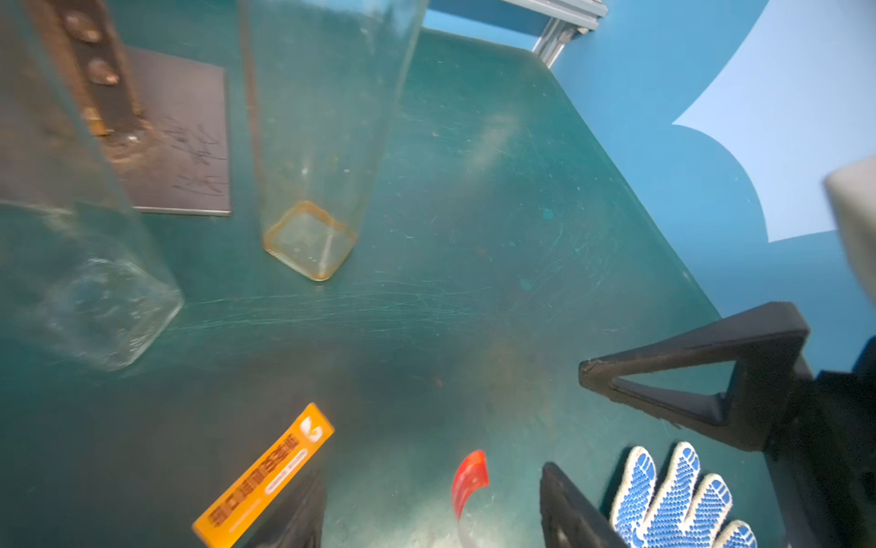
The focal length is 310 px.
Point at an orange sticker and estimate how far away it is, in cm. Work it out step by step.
Position in the image: (257, 487)
Endpoints: (251, 465), (279, 492)
Size in pixels = √((279 - 251)² + (492 - 465)²) = 39 px
Real size ≈ 2.0 cm
Depth = focal length × real size / size in pixels = 310 × 2.0 / 39 = 15.9 cm
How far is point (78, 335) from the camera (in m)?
0.156
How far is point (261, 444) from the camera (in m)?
0.169
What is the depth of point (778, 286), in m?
0.418
